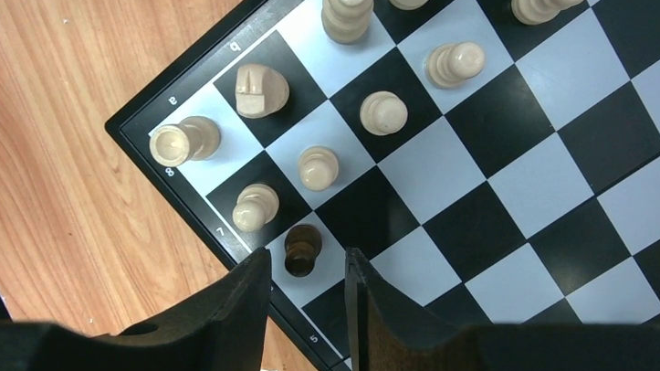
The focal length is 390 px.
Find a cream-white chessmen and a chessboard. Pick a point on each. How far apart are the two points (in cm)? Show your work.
Cream-white chessmen: pixel (183, 143), depth ≈ 12.4 cm
Chessboard: pixel (524, 209), depth ≈ 15.9 cm
Offset in the image plane ≈ 12.8 cm
Depth offset = 15.9 - 12.4 = 3.5 cm
Straight-line distance = √(offset in the image plane² + depth offset²) = √(12.8² + 3.5²) = 13.3 cm
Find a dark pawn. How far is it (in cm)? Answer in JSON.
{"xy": [303, 237], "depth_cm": 15.4}
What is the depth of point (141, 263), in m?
0.182
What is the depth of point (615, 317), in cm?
17.0
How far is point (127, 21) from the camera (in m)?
0.157
